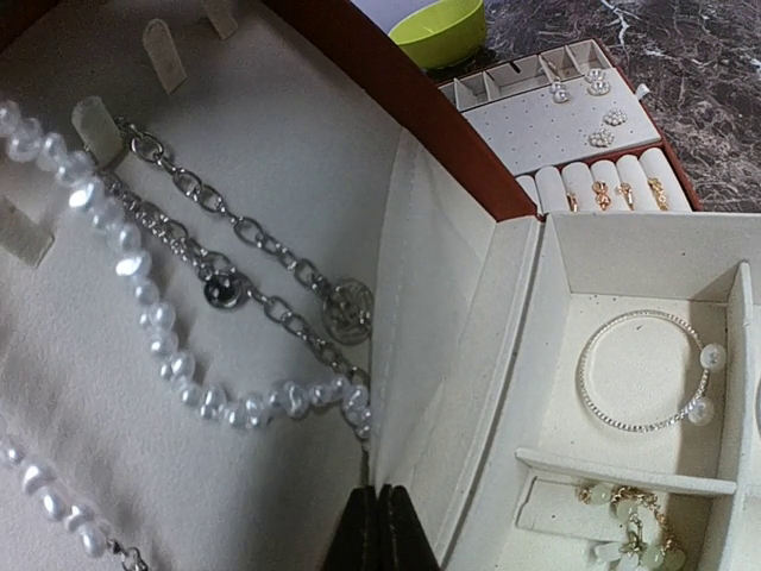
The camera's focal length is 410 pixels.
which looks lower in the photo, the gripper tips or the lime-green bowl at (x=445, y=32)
In the photo, the gripper tips appear lower than the lime-green bowl at (x=445, y=32).
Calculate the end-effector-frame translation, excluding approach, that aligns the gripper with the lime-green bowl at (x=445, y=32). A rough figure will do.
The move is 7 cm right and 17 cm up.
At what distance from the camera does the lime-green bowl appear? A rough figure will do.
33 cm.
